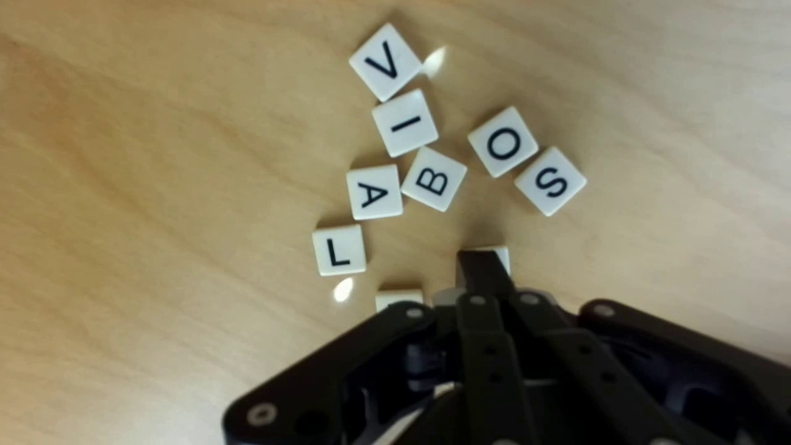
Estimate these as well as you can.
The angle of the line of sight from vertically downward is 17°.
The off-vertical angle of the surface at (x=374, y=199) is 89°.
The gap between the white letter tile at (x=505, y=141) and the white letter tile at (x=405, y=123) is 0.4 inches.
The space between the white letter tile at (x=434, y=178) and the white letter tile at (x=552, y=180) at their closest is 0.7 inches.
